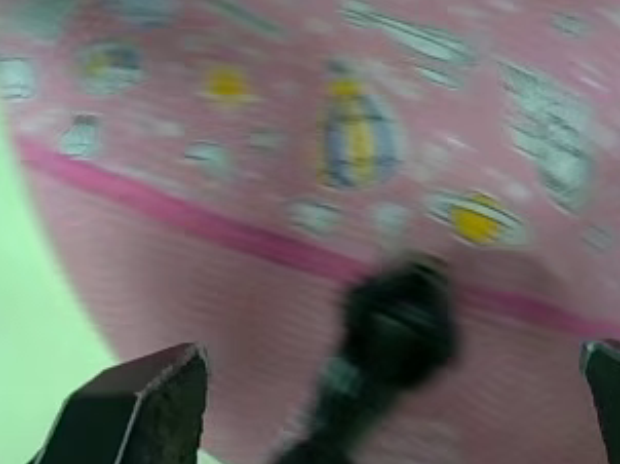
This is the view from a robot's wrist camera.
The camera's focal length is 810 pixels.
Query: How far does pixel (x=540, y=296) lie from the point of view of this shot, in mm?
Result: About 131 mm
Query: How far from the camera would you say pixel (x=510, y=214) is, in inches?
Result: About 5.2 in
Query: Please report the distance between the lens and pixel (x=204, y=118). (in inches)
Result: About 5.7 in
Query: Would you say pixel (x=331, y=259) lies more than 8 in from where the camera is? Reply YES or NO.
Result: NO
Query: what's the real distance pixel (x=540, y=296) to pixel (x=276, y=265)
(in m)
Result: About 0.045 m
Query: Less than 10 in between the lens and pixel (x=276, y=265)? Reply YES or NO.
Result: YES
